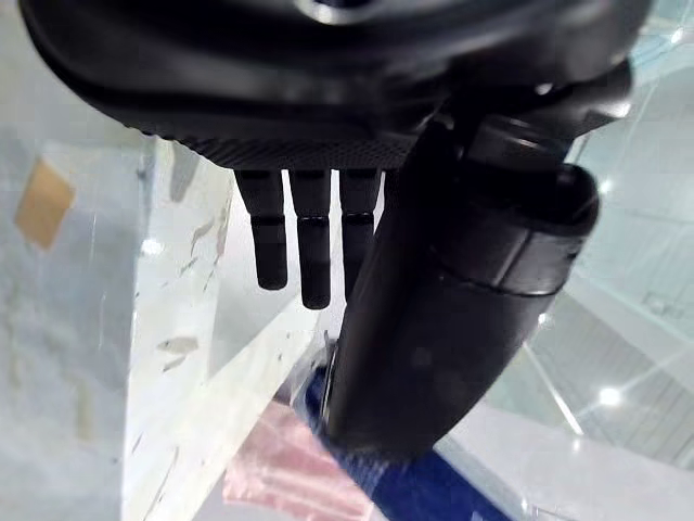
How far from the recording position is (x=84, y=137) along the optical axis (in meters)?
0.14

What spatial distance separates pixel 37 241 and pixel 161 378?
0.09 metres

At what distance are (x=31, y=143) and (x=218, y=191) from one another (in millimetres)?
79

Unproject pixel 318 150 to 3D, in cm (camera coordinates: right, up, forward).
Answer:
(-1.1, 2.9, 7.7)

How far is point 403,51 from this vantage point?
4.7 cm

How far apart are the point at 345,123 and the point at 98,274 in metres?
0.16

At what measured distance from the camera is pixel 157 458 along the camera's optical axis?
0.720ft

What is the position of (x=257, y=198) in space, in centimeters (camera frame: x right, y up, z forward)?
(-4.1, 2.9, 12.9)

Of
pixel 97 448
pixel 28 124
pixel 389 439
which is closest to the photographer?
pixel 389 439

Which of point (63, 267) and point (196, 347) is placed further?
point (196, 347)

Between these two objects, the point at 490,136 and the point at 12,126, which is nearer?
the point at 490,136

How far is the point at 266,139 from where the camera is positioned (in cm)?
6.8

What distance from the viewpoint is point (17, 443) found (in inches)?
8.01

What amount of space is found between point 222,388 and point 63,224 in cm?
18.8

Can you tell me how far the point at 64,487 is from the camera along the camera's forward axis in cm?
20.4

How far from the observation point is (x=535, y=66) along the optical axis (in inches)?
1.79

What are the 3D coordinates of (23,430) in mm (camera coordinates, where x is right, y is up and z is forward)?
(-207, -95, 199)

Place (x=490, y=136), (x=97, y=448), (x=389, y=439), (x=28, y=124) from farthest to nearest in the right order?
(x=97, y=448)
(x=28, y=124)
(x=389, y=439)
(x=490, y=136)

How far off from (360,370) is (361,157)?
0.163ft

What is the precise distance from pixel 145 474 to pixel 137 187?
0.18m

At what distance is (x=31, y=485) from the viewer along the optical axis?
21.2 cm

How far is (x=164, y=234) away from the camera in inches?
6.45

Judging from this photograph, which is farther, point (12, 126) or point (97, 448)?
point (97, 448)
